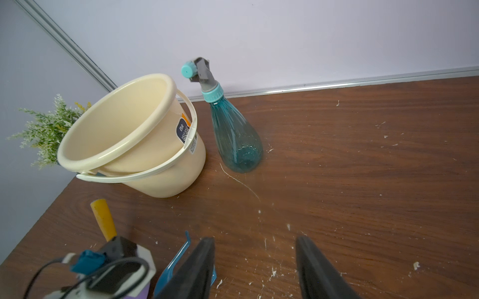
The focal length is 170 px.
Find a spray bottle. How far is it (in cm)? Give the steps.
Pixel: (238, 141)
Edge pixels: (198, 57), (250, 170)
Size in the image = sqrt((250 - 198)^2 + (170 - 57)^2) = 124 px
Real size: about 22.8 cm
Depth = focal length * real size / size in the image = 170 * 22.8 / 124 = 31.3 cm
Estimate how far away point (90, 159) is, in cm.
24.0
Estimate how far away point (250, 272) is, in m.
0.27
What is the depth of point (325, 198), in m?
0.30
